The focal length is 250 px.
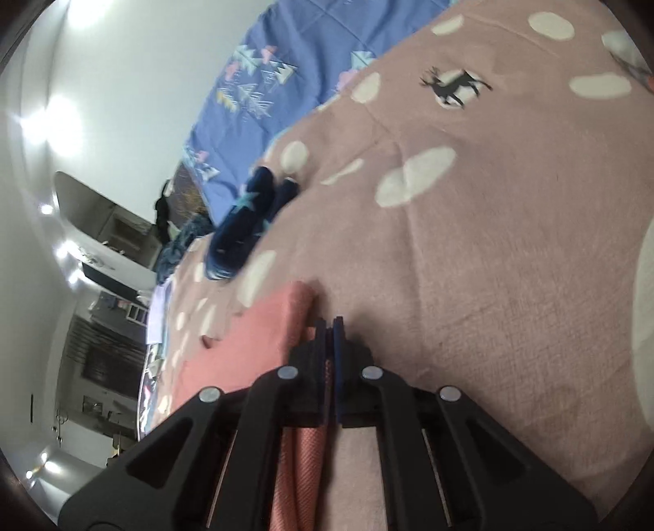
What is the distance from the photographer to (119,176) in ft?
4.27

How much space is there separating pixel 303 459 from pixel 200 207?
1.33 metres

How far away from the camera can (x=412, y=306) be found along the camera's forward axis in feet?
0.33

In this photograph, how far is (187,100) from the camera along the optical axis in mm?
887

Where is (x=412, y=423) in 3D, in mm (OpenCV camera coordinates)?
(23, 46, 56)

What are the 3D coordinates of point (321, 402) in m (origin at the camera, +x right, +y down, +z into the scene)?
(-0.002, 0.048, 0.074)

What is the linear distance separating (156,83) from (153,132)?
313mm

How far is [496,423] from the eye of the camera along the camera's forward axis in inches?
1.94

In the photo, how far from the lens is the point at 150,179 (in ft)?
4.33

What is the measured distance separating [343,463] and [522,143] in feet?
0.61

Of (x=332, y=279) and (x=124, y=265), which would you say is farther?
(x=124, y=265)

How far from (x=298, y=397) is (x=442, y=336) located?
56mm

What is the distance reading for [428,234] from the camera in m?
0.12

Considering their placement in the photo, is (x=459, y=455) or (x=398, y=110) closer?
(x=459, y=455)

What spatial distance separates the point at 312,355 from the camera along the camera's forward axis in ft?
0.31

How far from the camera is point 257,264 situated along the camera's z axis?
28.6cm

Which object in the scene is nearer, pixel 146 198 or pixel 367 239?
pixel 367 239

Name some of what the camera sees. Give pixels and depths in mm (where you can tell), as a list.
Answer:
- pink garment [262, 339]
- navy garment [249, 217]: 407 mm
